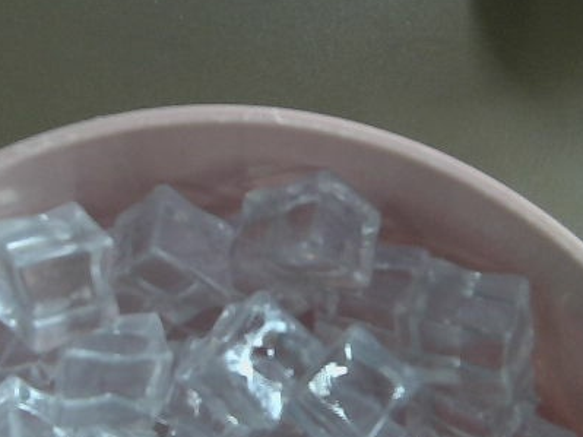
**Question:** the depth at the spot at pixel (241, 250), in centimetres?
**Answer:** 15.4 cm.

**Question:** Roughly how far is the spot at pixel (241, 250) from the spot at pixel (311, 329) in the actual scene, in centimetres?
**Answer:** 2.4 cm.

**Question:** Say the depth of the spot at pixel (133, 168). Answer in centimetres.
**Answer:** 13.9 cm.

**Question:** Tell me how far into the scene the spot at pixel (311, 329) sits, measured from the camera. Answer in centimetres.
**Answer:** 15.6 cm.

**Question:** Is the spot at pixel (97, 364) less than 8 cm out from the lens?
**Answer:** No.

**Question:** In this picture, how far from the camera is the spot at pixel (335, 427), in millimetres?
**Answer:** 155 mm.

